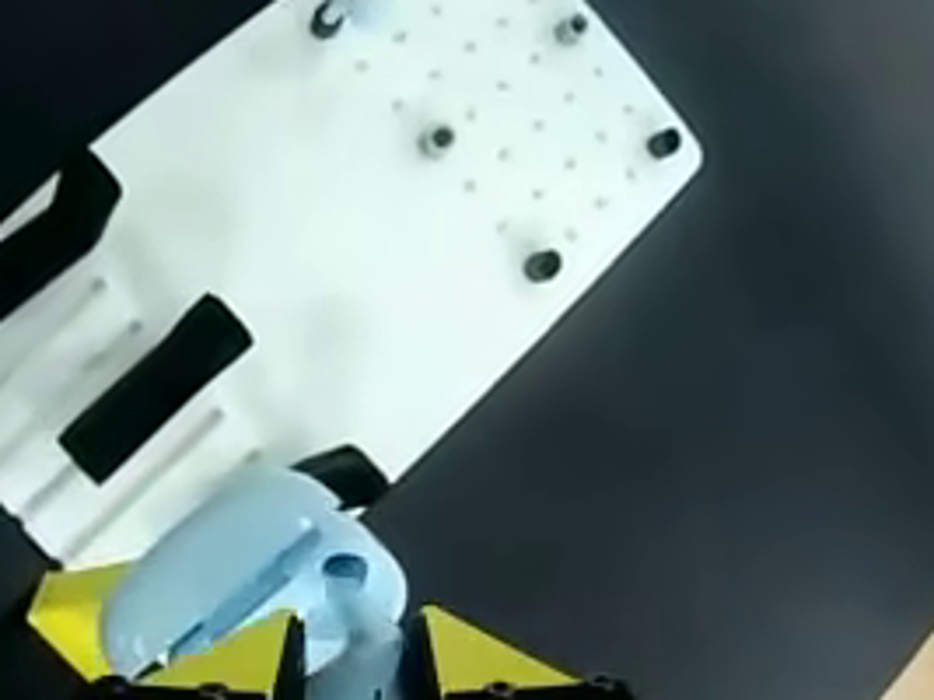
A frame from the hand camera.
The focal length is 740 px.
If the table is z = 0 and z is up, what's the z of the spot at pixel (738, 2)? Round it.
Approx. 0 cm
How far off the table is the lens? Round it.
Approx. 26 cm
